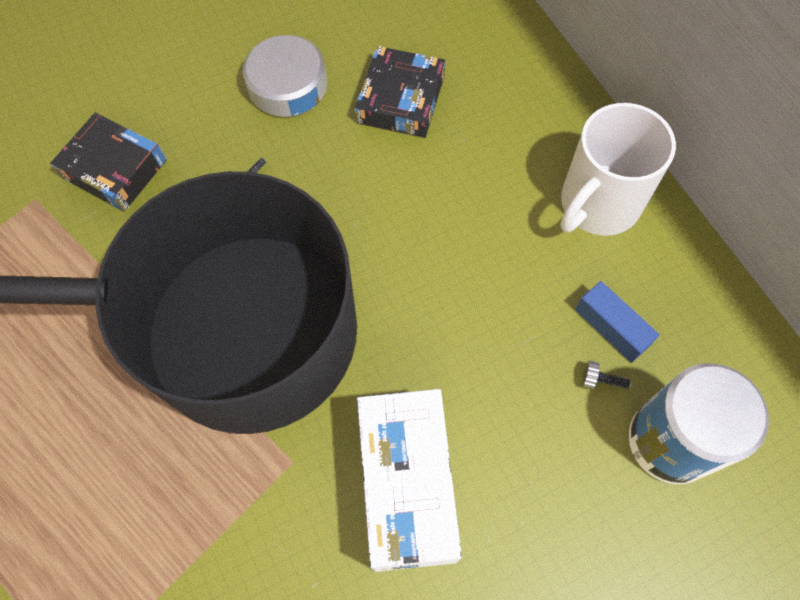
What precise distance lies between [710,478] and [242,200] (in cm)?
47.0

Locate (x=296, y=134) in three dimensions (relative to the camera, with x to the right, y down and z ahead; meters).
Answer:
(-0.108, -0.173, 0.765)

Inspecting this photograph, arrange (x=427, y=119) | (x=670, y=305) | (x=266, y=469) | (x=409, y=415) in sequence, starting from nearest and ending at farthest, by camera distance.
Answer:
(x=409, y=415) < (x=266, y=469) < (x=670, y=305) < (x=427, y=119)

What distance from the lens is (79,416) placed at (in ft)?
2.140

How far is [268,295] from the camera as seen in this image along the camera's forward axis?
27.14 inches

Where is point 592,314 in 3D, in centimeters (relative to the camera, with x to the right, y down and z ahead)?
(17.3, 1.3, 65.9)

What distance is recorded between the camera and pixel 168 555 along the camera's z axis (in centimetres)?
60.5

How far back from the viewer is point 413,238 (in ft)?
2.345

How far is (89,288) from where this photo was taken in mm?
573

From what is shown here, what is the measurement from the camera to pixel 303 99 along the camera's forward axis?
75.1 cm

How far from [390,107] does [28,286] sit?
37.7 cm

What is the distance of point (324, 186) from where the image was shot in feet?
2.427

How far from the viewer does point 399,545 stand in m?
0.535

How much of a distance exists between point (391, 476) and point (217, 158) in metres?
0.389

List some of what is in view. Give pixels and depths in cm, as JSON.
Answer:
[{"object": "can", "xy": [285, 75], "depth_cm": 75.1}, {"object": "box", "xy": [400, 91], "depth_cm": 75.0}]

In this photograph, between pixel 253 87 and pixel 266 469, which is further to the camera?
pixel 253 87

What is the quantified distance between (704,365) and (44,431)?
556 mm

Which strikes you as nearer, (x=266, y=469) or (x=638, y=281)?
(x=266, y=469)
